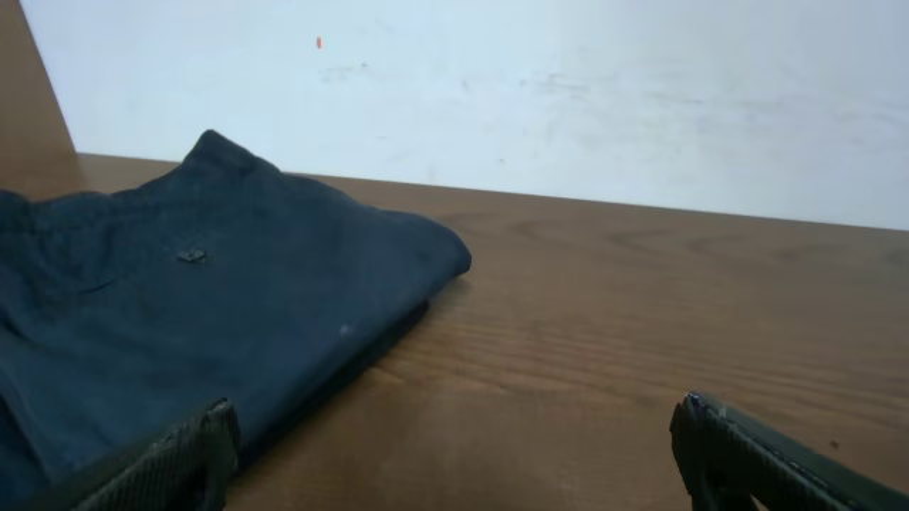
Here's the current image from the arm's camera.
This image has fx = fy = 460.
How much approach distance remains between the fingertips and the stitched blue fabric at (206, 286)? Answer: 6.5 inches.
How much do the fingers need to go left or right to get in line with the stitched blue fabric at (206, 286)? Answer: Left by 5.8 inches.
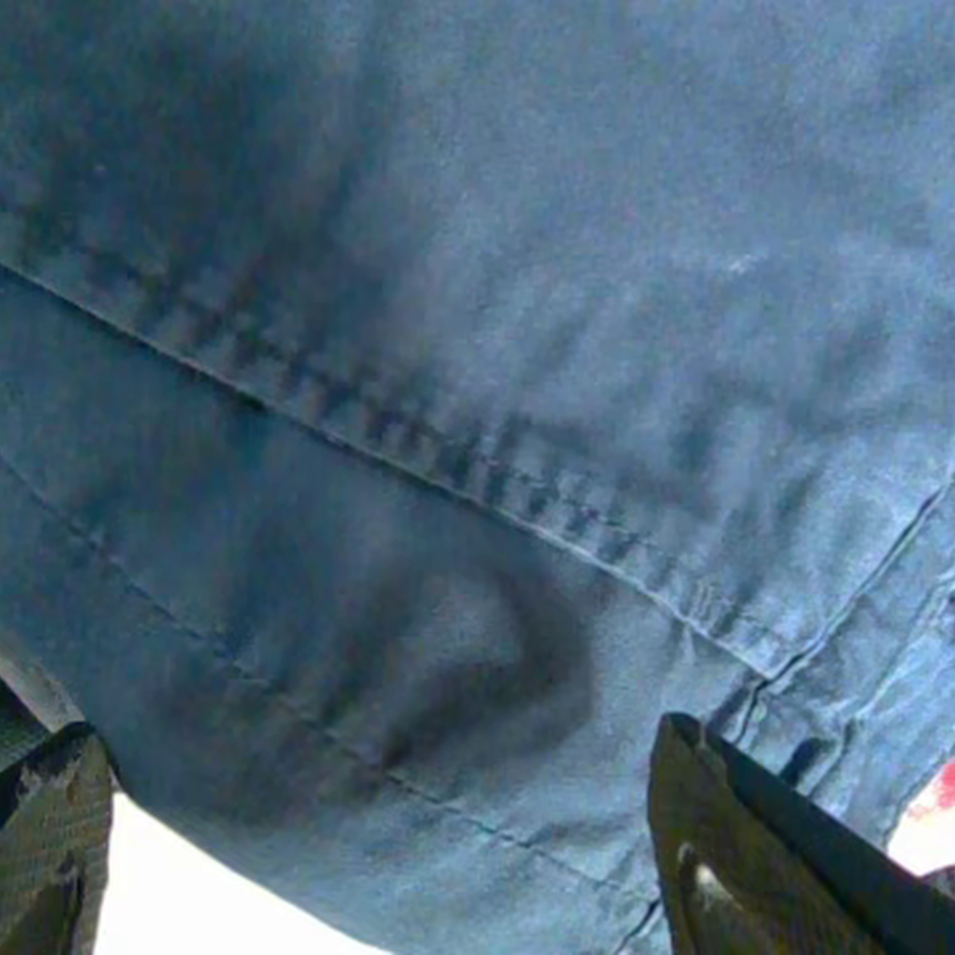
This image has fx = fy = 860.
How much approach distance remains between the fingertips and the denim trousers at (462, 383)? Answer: 1.3 inches.
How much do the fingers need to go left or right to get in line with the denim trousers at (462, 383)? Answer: Right by 0.4 inches.
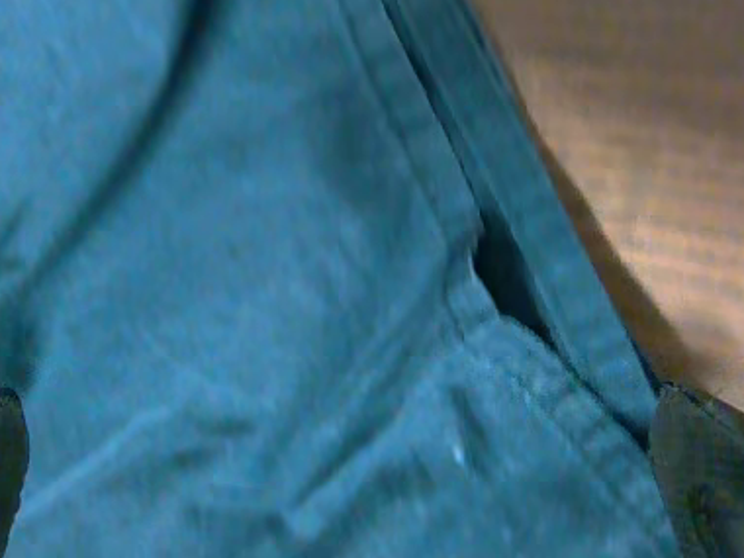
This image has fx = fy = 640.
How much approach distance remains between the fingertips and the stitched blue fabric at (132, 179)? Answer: 4.3 inches.
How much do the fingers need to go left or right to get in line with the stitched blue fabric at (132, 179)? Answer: Left by 2.4 inches.
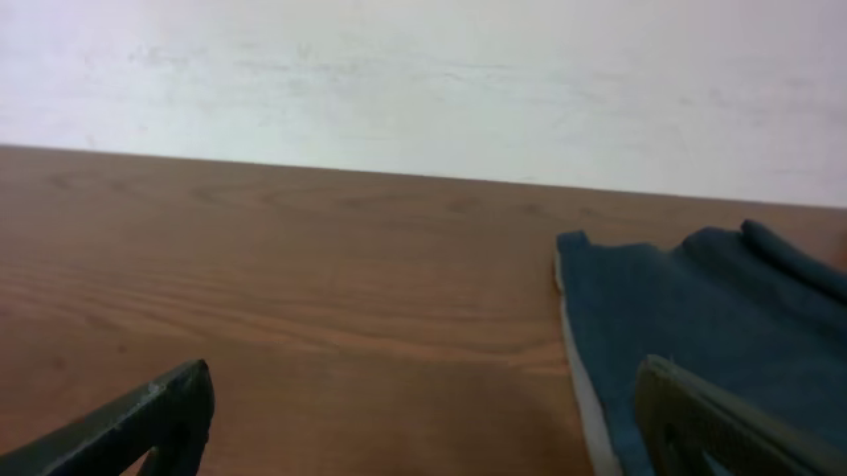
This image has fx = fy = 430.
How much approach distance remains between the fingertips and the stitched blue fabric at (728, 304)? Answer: 9.0 inches.
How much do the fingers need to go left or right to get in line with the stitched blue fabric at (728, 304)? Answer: Right by 10.1 inches.
